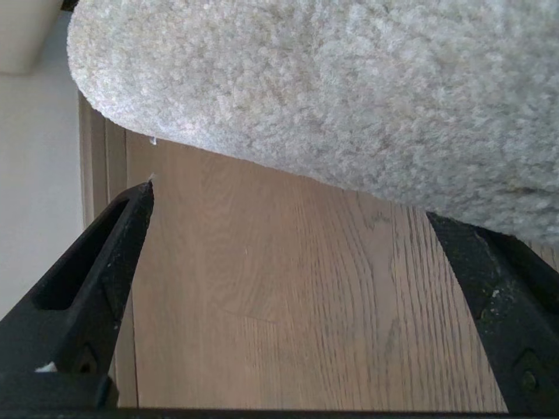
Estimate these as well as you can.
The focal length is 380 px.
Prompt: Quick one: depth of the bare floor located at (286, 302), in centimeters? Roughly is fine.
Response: 35 centimeters

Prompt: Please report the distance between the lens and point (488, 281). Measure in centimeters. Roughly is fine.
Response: 9 centimeters

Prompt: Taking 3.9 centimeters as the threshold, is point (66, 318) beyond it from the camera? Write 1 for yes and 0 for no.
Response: 1

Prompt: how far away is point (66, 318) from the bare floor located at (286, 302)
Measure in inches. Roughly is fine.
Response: 12 inches

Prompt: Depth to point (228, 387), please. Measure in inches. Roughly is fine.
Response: 17 inches

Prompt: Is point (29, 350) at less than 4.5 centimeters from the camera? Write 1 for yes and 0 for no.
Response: 0

